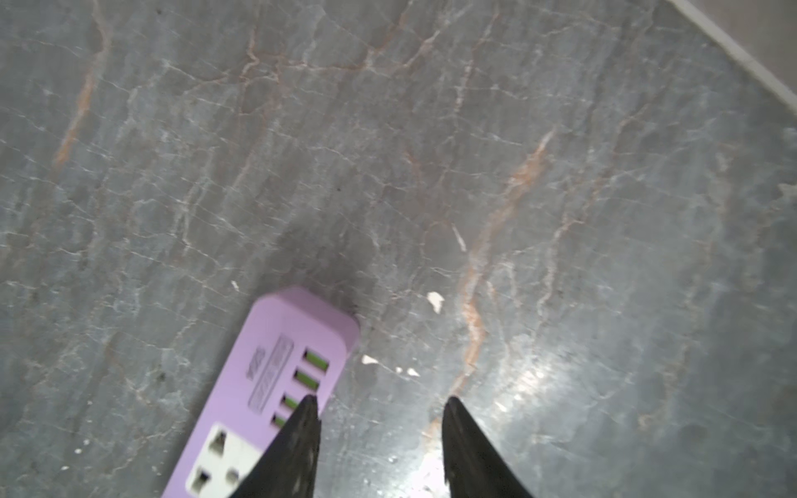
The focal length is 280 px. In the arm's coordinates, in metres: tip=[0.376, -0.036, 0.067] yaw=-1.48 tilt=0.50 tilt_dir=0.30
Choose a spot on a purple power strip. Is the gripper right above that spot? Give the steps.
Purple power strip: at (297, 339)
Going straight down, the gripper lands at: (390, 349)
Error right in the image ≈ -0.040 m
Error up in the image ≈ 0.013 m
Image right, in the arm's axes = (cos(yaw), sin(yaw)) = (cos(-1.48), sin(-1.48)) = (0.091, -0.996)
Image up, in the arm's axes = (-sin(yaw), cos(yaw)) = (0.996, 0.091)
Move = error right * image right + error up * image up = -0.040 * (0.091, -0.996) + 0.013 * (0.996, 0.091) = (0.009, 0.041) m
New position = tip + move = (0.376, -0.036) + (0.009, 0.041) = (0.385, 0.005) m
Distance to move = sqrt(0.009^2 + 0.041^2) = 0.042 m
Lined up (within 0.02 m)? 0.042 >= 0.02, so no
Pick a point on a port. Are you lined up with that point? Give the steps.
Port: at (314, 358)
Going straight down, the gripper lands at: (390, 349)
Error right in the image ≈ -0.033 m
Error up in the image ≈ 0.005 m (as if seen from straight overhead; perspective puts the point's pixel below the landing spot)
Image right, in the arm's axes = (cos(yaw), sin(yaw)) = (cos(-1.48), sin(-1.48)) = (0.091, -0.996)
Image up, in the arm's axes = (-sin(yaw), cos(yaw)) = (0.996, 0.091)
Move = error right * image right + error up * image up = -0.033 * (0.091, -0.996) + 0.005 * (0.996, 0.091) = (0.002, 0.033) m
New position = tip + move = (0.376, -0.036) + (0.002, 0.033) = (0.378, -0.003) m
Distance to move = sqrt(0.002^2 + 0.033^2) = 0.033 m
Lined up (within 0.02 m)? 0.033 >= 0.02, so no
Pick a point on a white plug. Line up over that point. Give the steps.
White plug: at (228, 457)
Going straight down, the gripper lands at: (390, 349)
Error right in the image ≈ -0.076 m
Error up in the image ≈ -0.042 m
Image right, in the arm's axes = (cos(yaw), sin(yaw)) = (cos(-1.48), sin(-1.48)) = (0.091, -0.996)
Image up, in the arm's axes = (-sin(yaw), cos(yaw)) = (0.996, 0.091)
Move = error right * image right + error up * image up = -0.076 * (0.091, -0.996) + (-0.042) * (0.996, 0.091) = (-0.049, 0.072) m
New position = tip + move = (0.376, -0.036) + (-0.049, 0.072) = (0.327, 0.036) m
Distance to move = sqrt((-0.049)^2 + 0.072^2) = 0.087 m
Lined up before the move (within 0.02 m)? 0.087 >= 0.02, so no
